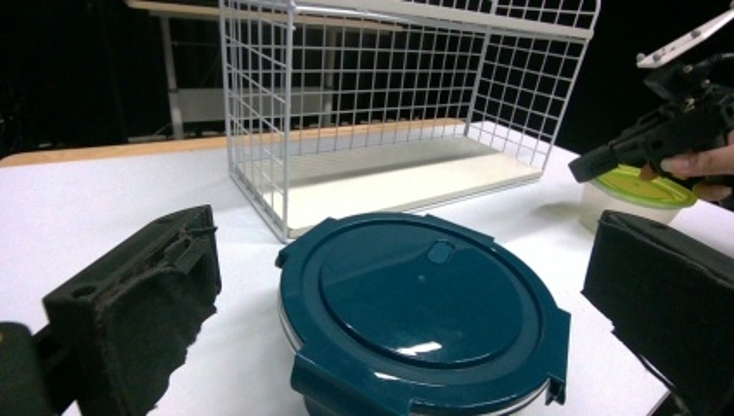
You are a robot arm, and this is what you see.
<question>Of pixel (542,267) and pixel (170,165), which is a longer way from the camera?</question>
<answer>Pixel (170,165)</answer>
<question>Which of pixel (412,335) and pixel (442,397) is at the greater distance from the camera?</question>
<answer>Pixel (412,335)</answer>
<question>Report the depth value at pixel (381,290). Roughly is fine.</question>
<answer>~19 cm</answer>
